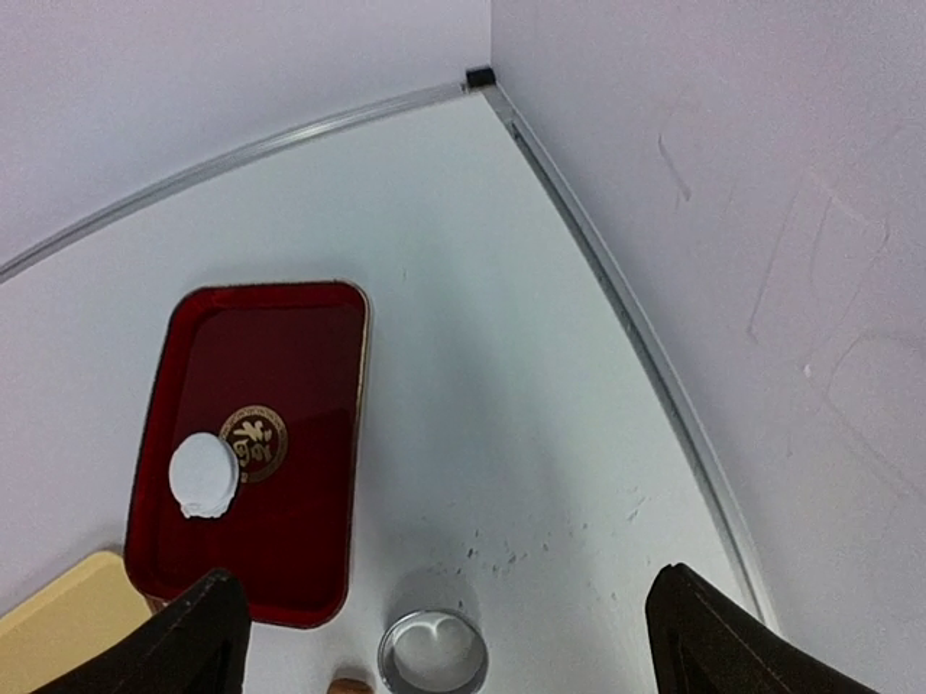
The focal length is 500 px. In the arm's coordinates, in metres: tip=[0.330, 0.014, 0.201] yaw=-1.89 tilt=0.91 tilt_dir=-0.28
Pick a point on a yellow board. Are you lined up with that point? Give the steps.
Yellow board: pixel (91, 607)
Where the gripper would land, going straight down: (474, 579)
Error right in the picture: about -0.287 m
Error up in the picture: about -0.052 m
Picture right, in the arm's axes = (cos(yaw), sin(yaw)) = (cos(-1.89), sin(-1.89)) = (-0.314, -0.949)
Picture up, in the arm's axes = (-sin(yaw), cos(yaw)) = (0.949, -0.314)
Move = error right * picture right + error up * picture up = -0.287 * (-0.314, -0.949) + (-0.052) * (0.949, -0.314) = (0.041, 0.289) m
New position = tip + move = (0.330, 0.014) + (0.041, 0.289) = (0.371, 0.303) m
Distance to move = sqrt(0.041^2 + 0.289^2) = 0.292 m
Lined up (within 0.02 m)? 0.292 >= 0.02, so no
